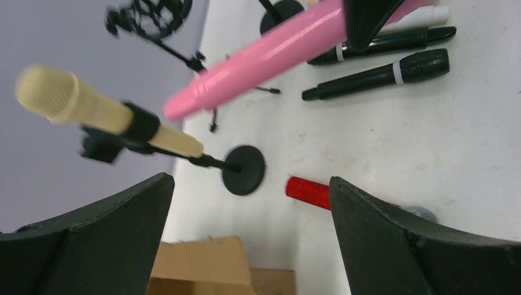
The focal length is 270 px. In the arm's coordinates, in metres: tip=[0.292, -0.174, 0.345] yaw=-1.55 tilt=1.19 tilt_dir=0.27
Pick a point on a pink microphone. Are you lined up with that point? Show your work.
Pink microphone: pixel (309, 33)
Where the gripper would land if lowered vertically: (366, 204)
Error right in the image ≈ 0.027 m (measured in the arm's xy plane; from this camera angle, the point appears left of the landing spot)
Error up in the image ≈ 0.107 m
Image right, in the arm's axes = (cos(yaw), sin(yaw)) = (cos(-1.55), sin(-1.55)) = (0.021, -1.000)
Image up, in the arm's axes = (-sin(yaw), cos(yaw)) = (1.000, 0.021)
Move = error right × image right + error up × image up = 0.027 × (0.021, -1.000) + 0.107 × (1.000, 0.021) = (0.108, -0.025) m
New position = tip + move = (0.292, -0.174) + (0.108, -0.025) = (0.400, -0.199) m
Length of the move = √(0.108² + (-0.025)²) = 0.111 m
Lined up (within 0.02 m)? 0.111 ≥ 0.02, so no
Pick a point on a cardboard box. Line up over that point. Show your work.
Cardboard box: pixel (201, 267)
Where the gripper would land if lowered vertically: (366, 204)
Error right in the image ≈ -0.219 m
Error up in the image ≈ -0.097 m
Image right, in the arm's axes = (cos(yaw), sin(yaw)) = (cos(-1.55), sin(-1.55)) = (0.021, -1.000)
Image up, in the arm's axes = (-sin(yaw), cos(yaw)) = (1.000, 0.021)
Move = error right × image right + error up × image up = -0.219 × (0.021, -1.000) + (-0.097) × (1.000, 0.021) = (-0.102, 0.217) m
New position = tip + move = (0.292, -0.174) + (-0.102, 0.217) = (0.190, 0.043) m
Length of the move = √((-0.102)² + 0.217²) = 0.240 m
Lined up already (within 0.02 m)? 0.240 ≥ 0.02, so no
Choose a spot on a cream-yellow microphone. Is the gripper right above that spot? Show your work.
Cream-yellow microphone: pixel (54, 94)
Where the gripper would land if lowered vertically: (366, 204)
Error right in the image ≈ -0.185 m
Error up in the image ≈ 0.082 m
Image right, in the arm's axes = (cos(yaw), sin(yaw)) = (cos(-1.55), sin(-1.55)) = (0.021, -1.000)
Image up, in the arm's axes = (-sin(yaw), cos(yaw)) = (1.000, 0.021)
Move = error right × image right + error up × image up = -0.185 × (0.021, -1.000) + 0.082 × (1.000, 0.021) = (0.078, 0.187) m
New position = tip + move = (0.292, -0.174) + (0.078, 0.187) = (0.370, 0.013) m
Length of the move = √(0.078² + 0.187²) = 0.203 m
Lined up (within 0.02 m)? 0.203 ≥ 0.02, so no
